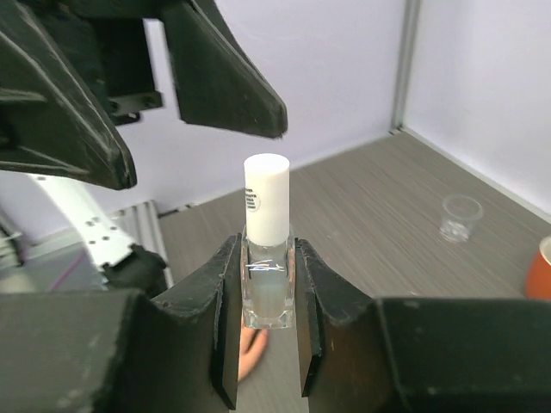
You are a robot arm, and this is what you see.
> Give the depth of the white cap relative to the camera. A rough figure will do.
Approximately 11 cm
> Can the hand, opened 3 cm, get around the white cap? Yes or no?
Yes
> Report the longest visible dimension of the white cap. A rough figure will do.
Approximately 3 cm
